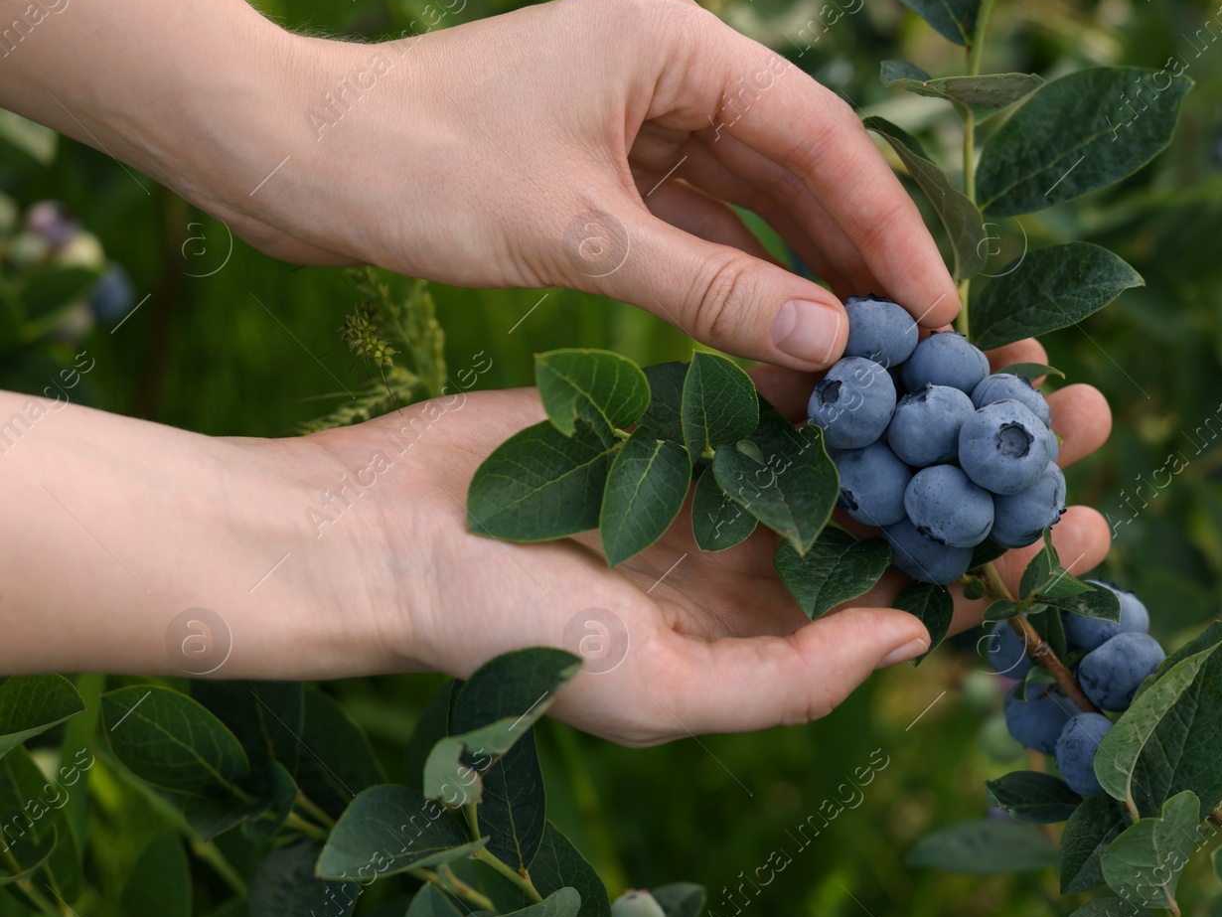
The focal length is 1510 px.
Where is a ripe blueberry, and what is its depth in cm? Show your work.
Position in the image: (1005, 447)
Edge pixels: (961, 440), (1056, 453)
Apparent size = sqrt((1056 - 961)**2 + (453 - 440)**2) = 96 px
Real size ~ 1.8 cm
Distance = focal length * real size / apparent size = 1510 * 1.8 / 96 = 28.3 cm
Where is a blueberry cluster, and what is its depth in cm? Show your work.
Position in the image: (937, 442)
Edge pixels: (844, 302), (1019, 543)
Apparent size = sqrt((1019 - 844)**2 + (543 - 302)**2) = 298 px
Real size ~ 5.9 cm
Distance = focal length * real size / apparent size = 1510 * 5.9 / 298 = 29.9 cm
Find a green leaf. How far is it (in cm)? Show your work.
Position in the image: (1078, 137)
Edge pixels: (978, 191), (1189, 78)
Apparent size = sqrt((1189 - 978)**2 + (191 - 78)**2) = 239 px
Real size ~ 5.2 cm
Distance = focal length * real size / apparent size = 1510 * 5.2 / 239 = 32.9 cm
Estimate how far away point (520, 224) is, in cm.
34.9
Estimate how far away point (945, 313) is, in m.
0.338
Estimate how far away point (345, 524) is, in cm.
32.7
